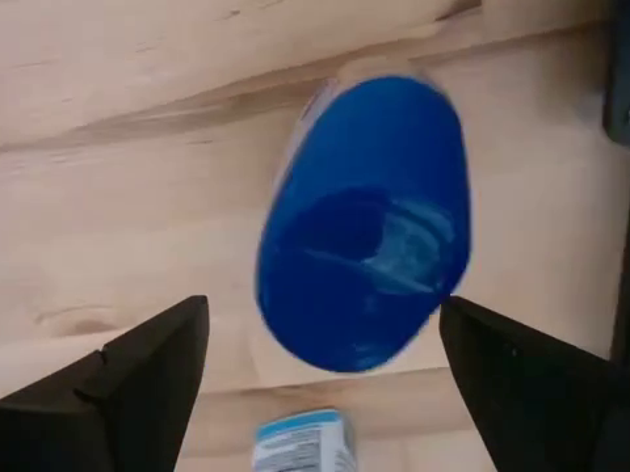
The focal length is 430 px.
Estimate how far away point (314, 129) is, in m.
0.09
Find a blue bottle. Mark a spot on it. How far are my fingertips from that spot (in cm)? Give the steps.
Where the fingertips would meet: at (330, 311), depth ≈ 10.9 cm
Blue bottle: at (365, 215), depth ≈ 8.1 cm
Ahead = object depth - fingertip depth = 8.1 - 10.9 = -2.8 cm
Right of the fingertips ≈ 0.4 cm
Down from the fingertips ≈ -2.3 cm
Distance = √(ahead² + right² + down²) = √((-2.8)² + 0.4² + (-2.3)²) = 3.6 cm
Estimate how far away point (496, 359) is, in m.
0.08
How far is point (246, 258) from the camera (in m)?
0.18
